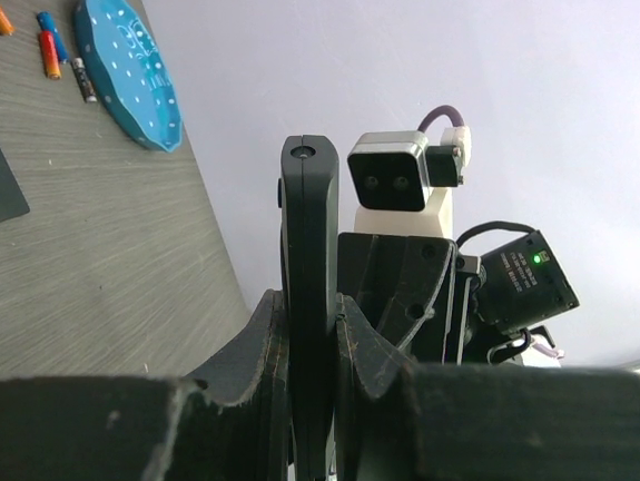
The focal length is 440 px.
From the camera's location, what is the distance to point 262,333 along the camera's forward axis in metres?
0.103

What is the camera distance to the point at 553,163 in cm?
74.4

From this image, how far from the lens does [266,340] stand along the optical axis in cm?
9.8

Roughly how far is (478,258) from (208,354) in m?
0.406

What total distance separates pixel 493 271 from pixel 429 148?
10.2 cm

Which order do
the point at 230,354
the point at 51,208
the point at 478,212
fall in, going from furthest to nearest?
the point at 478,212
the point at 51,208
the point at 230,354

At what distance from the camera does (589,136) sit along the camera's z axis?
2.405ft

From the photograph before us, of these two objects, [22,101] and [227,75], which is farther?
[227,75]

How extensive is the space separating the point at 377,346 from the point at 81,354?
0.299m

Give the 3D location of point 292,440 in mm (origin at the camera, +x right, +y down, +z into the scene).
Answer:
(-8, 58, 125)

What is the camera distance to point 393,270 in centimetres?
23.1

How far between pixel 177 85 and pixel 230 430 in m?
0.776

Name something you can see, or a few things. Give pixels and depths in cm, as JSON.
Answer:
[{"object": "remote", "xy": [308, 214], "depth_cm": 9.2}]

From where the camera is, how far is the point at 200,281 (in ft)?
1.927

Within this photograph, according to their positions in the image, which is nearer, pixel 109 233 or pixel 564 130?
pixel 109 233

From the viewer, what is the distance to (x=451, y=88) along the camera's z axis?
0.732m

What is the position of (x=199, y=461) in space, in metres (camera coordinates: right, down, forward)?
(-0.011, 0.020, 0.040)

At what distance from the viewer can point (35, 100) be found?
353mm
